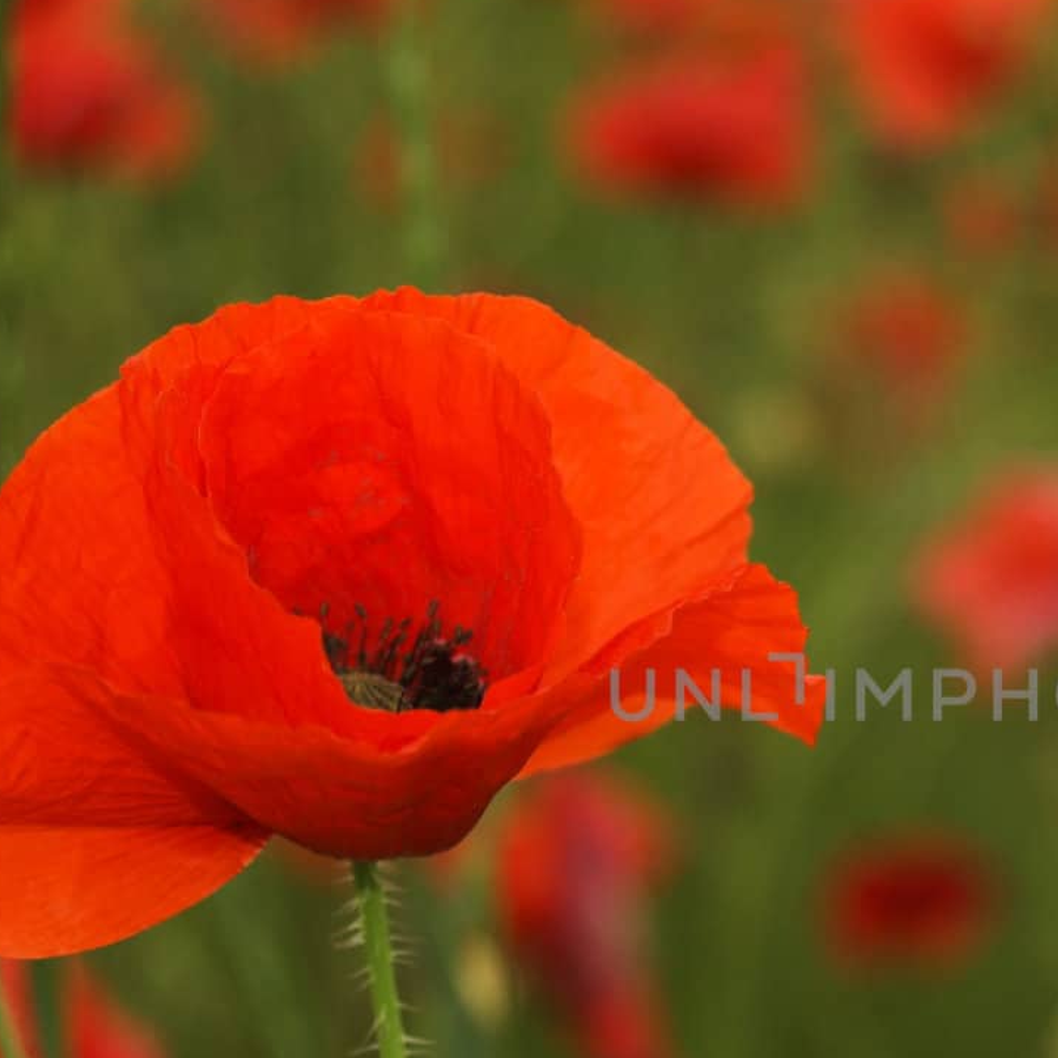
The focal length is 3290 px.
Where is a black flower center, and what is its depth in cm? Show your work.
Location: (405, 662)
Endpoints: (322, 643), (484, 682)
Size in the image = sqrt((484 - 322)^2 + (682 - 643)^2) = 167 px
True size: about 1.4 cm
Depth = focal length * true size / size in the image = 3290 * 1.4 / 167 = 27.6 cm
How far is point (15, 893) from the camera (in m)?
0.24
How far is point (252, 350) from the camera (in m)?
0.25
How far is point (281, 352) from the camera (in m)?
0.25
